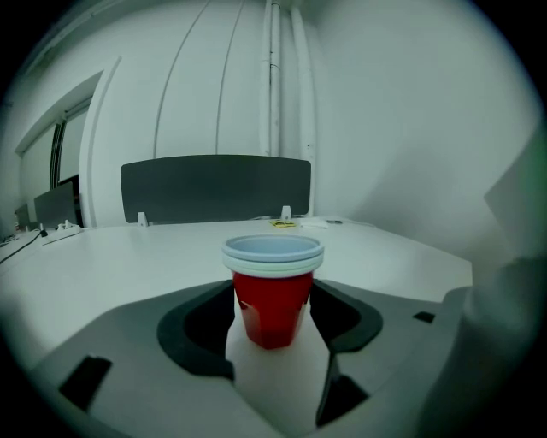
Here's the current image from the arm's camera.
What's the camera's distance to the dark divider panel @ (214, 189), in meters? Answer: 0.443 meters
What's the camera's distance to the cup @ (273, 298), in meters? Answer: 0.066 meters
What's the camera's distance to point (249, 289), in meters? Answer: 0.068 meters
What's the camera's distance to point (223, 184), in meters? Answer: 0.447 meters
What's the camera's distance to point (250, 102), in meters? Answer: 0.495 meters
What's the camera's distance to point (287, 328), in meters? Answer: 0.076 meters
